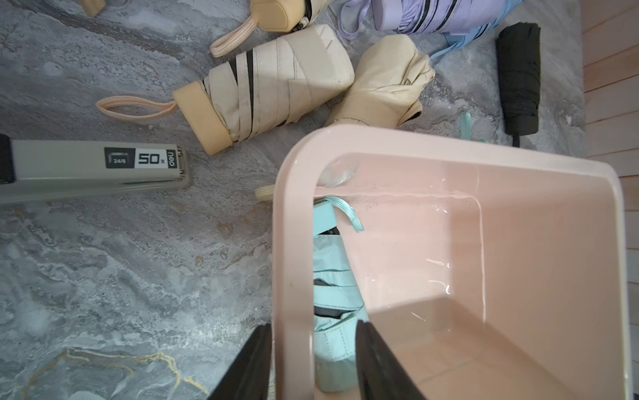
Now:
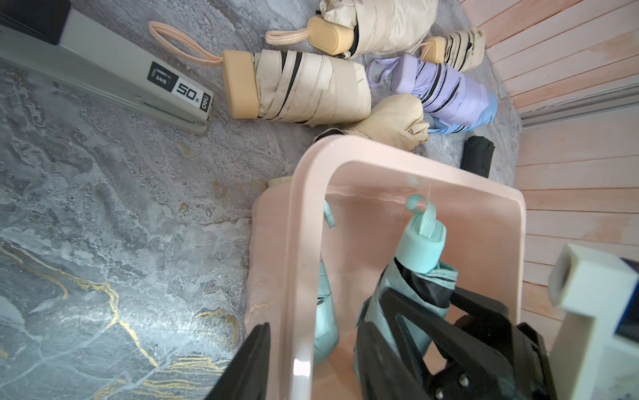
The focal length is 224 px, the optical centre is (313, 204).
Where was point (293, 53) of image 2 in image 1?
[242, 56]
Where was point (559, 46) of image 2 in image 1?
out of view
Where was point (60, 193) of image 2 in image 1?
[92, 293]
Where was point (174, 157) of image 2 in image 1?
[172, 218]
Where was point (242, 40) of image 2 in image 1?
[191, 68]
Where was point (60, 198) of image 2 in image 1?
[94, 297]
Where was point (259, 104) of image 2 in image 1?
[227, 130]
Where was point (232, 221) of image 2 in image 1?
[248, 254]
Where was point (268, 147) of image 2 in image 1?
[258, 166]
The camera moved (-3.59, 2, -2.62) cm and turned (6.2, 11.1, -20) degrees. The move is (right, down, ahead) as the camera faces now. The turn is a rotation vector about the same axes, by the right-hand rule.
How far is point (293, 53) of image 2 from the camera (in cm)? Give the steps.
In image 1: (242, 56)
Lens distortion: small, but non-square pixels can throw off triangulation
Estimated depth: about 21.5 cm
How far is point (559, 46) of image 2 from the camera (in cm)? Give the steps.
In image 1: out of view, so can't triangulate
Estimated depth: about 47.5 cm
